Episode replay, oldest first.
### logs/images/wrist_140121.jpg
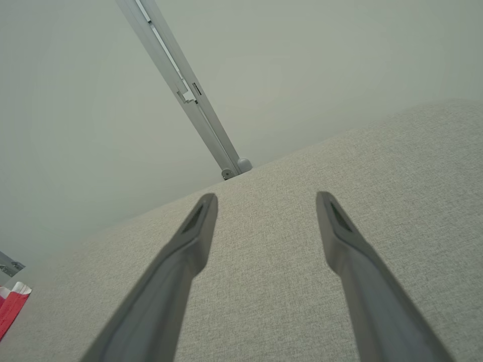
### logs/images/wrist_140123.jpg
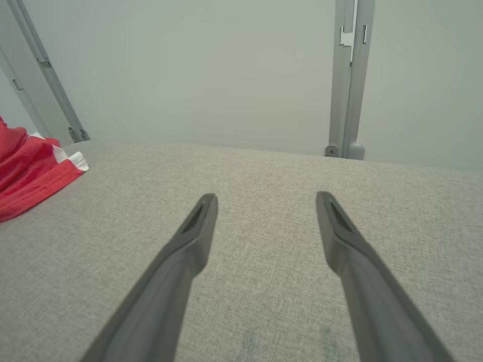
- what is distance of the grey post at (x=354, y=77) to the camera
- 53.2 cm
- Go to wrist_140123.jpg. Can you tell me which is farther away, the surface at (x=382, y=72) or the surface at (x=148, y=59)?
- The surface at (x=148, y=59)
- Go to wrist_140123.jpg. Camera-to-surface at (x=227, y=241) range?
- 22.4 cm
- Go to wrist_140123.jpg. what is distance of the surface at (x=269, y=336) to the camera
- 15.4 cm
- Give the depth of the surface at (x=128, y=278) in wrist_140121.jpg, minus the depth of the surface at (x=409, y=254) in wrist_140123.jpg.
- 17.7 cm
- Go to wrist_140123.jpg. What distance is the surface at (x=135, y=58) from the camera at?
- 73.2 cm
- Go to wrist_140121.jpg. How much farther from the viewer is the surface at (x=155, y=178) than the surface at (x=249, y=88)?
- 14.5 cm
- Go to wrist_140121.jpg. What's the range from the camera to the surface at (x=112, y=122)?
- 71.2 cm
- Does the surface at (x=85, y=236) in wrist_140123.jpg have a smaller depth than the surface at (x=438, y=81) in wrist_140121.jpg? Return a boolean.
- True
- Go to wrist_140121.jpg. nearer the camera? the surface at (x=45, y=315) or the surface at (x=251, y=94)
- The surface at (x=45, y=315)
